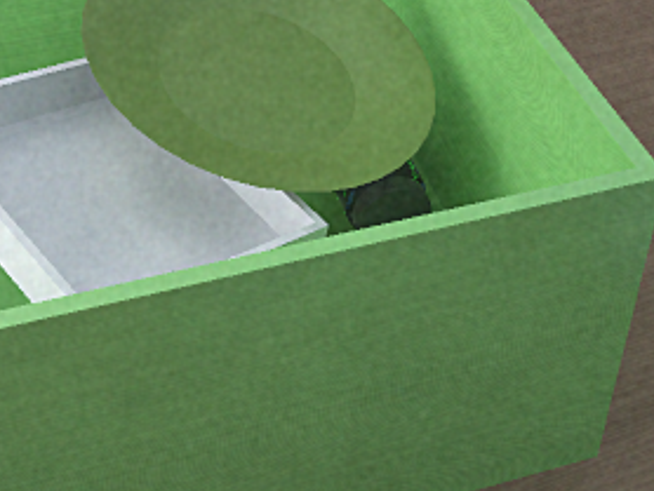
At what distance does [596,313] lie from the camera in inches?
21.62

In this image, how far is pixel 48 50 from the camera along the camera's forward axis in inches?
31.65

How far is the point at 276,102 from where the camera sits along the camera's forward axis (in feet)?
2.197

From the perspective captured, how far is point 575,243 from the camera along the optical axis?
19.99 inches

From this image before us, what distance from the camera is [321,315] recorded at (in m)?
0.491

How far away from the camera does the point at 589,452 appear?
639 mm

